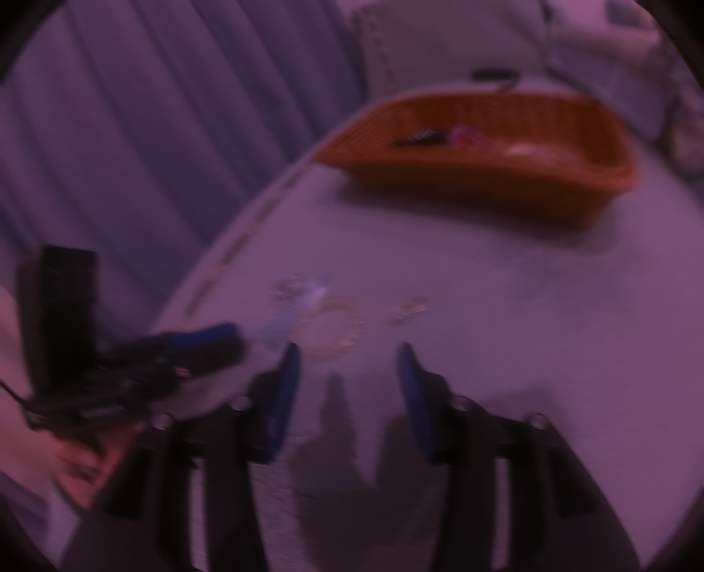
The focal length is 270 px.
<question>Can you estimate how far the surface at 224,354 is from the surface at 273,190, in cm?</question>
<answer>40.2 cm</answer>
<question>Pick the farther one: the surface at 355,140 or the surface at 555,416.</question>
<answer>The surface at 355,140</answer>
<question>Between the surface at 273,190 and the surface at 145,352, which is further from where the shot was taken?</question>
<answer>The surface at 273,190</answer>
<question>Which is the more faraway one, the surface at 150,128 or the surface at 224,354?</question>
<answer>The surface at 150,128</answer>
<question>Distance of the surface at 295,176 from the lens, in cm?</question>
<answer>44.3 cm</answer>
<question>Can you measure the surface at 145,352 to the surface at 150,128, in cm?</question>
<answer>48.1 cm</answer>
